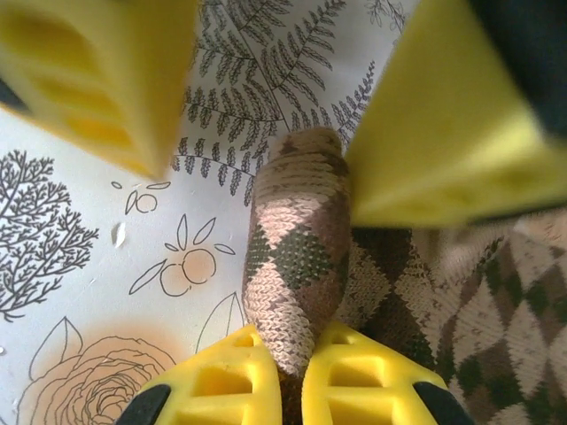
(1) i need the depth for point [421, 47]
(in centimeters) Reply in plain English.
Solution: Along the camera's viewing axis, point [421, 47] is 7.1 centimetres out.
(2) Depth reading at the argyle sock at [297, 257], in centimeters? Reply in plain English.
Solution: The camera's distance to the argyle sock at [297, 257] comes out to 7.7 centimetres.
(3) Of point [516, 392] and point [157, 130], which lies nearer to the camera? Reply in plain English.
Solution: Looking at point [516, 392] and point [157, 130], the camera sits closer to point [157, 130].
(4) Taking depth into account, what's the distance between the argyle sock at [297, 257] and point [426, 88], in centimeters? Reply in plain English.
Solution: The real-world distance between the argyle sock at [297, 257] and point [426, 88] is approximately 4.3 centimetres.
